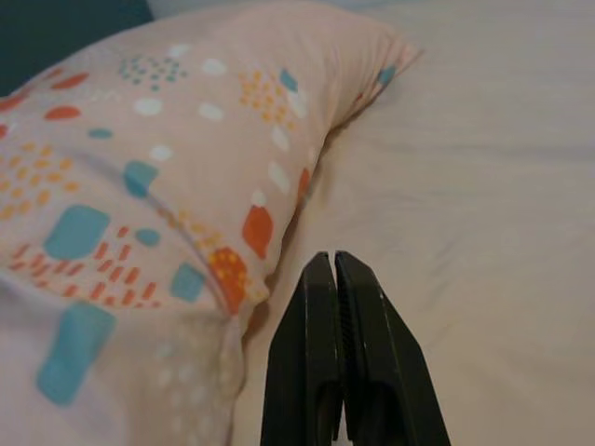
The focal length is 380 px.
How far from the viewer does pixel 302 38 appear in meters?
0.358

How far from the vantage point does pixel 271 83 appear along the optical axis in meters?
0.313

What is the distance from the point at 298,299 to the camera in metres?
0.084

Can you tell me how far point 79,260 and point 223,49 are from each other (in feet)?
0.700

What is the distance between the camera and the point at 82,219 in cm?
18.7

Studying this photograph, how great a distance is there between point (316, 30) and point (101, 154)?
0.257 metres

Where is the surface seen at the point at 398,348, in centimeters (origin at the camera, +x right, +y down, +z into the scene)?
(2.0, 2.5, 7.5)

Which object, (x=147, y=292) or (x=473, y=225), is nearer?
(x=147, y=292)

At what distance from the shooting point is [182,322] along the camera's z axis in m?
0.175

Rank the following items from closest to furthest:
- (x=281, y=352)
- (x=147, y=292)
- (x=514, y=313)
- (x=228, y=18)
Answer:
(x=281, y=352) → (x=147, y=292) → (x=514, y=313) → (x=228, y=18)

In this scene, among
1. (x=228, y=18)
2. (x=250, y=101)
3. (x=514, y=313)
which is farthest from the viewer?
(x=228, y=18)

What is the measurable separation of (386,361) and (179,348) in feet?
0.406

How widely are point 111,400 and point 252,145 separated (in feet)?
0.587

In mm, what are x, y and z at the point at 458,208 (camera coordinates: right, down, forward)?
(120, -11, 281)

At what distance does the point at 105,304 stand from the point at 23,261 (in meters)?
0.047

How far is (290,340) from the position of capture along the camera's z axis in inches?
3.02

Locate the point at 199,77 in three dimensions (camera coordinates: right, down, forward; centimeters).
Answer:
(-7.2, -10.8, 27.9)

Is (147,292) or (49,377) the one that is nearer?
(49,377)

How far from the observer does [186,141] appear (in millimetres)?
238

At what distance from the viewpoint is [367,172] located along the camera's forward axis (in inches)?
13.30

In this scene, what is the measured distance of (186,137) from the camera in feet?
0.788

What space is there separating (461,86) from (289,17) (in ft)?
0.671
